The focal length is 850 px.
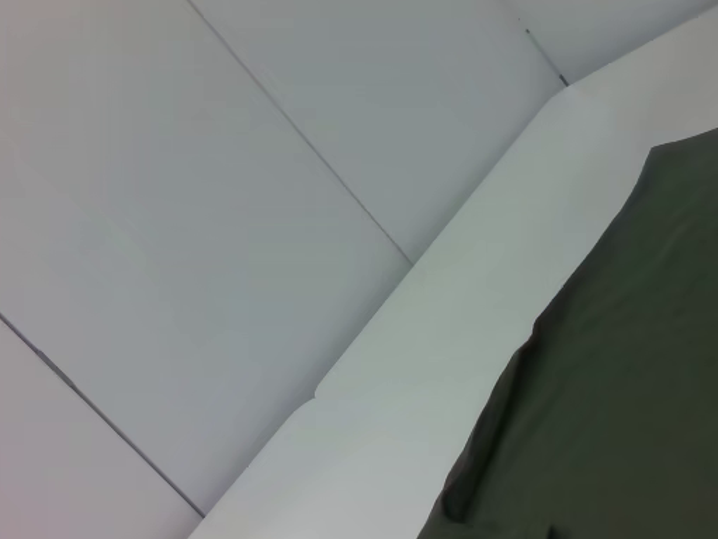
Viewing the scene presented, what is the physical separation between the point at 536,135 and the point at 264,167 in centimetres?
37.8

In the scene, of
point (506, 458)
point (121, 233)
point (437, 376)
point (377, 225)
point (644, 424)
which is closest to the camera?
point (644, 424)

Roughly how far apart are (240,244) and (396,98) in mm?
290

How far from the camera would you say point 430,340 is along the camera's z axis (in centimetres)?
79.0

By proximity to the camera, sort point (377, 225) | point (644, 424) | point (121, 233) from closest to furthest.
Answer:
point (644, 424) → point (121, 233) → point (377, 225)

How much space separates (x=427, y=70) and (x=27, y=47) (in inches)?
19.23

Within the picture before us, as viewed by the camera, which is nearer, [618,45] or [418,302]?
[418,302]

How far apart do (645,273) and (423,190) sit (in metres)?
0.507

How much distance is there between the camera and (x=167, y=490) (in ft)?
2.802

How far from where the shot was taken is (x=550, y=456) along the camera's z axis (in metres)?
0.494

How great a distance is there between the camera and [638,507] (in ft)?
1.329

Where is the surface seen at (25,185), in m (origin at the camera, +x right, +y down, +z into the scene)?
(-0.319, -0.080, 0.816)

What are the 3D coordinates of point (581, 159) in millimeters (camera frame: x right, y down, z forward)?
(232, -116, 898)

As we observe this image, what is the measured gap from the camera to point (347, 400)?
32.45 inches

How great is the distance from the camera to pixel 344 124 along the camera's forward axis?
1.019 metres

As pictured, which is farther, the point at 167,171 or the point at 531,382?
the point at 167,171

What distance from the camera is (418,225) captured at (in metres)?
1.059

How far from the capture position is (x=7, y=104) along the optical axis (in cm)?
81.5

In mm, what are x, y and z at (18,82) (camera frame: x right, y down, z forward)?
(-328, -181, 823)

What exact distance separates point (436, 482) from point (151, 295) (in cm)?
41.6

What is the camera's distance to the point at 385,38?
41.86 inches

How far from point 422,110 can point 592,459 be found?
694 millimetres

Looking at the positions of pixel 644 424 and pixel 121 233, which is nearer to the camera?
pixel 644 424
